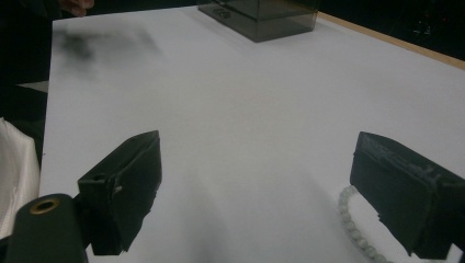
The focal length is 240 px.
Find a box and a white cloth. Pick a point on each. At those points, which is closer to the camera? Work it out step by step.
Box: at (265, 19), depth: about 37.4 cm
White cloth: at (18, 158), depth: about 20.5 cm
Compare the depths: 20.5 < 37.4
Closer to the camera: white cloth
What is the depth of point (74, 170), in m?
0.188
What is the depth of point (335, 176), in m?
0.186
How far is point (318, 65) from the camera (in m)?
0.332
